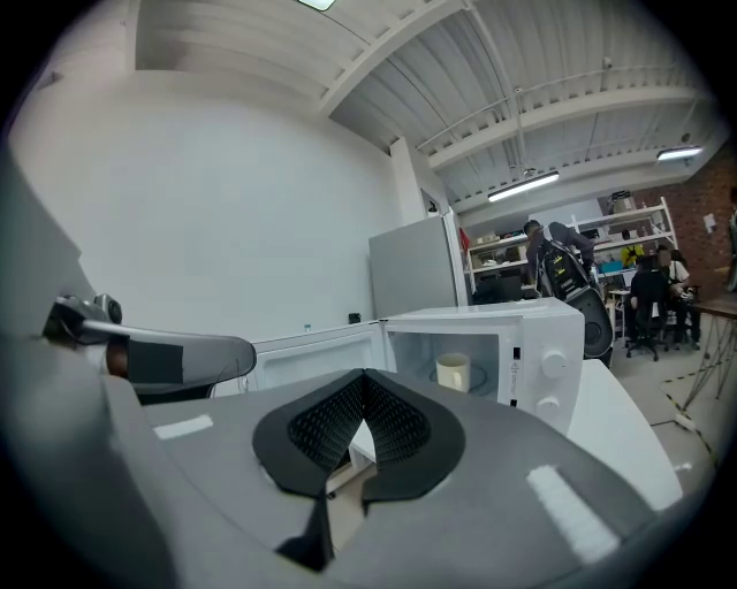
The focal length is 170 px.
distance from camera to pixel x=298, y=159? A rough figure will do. 89cm
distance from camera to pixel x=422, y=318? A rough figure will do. 38cm
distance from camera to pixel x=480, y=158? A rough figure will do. 176cm
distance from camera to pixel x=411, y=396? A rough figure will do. 8cm
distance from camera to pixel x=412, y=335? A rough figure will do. 56cm
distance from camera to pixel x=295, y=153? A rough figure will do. 88cm
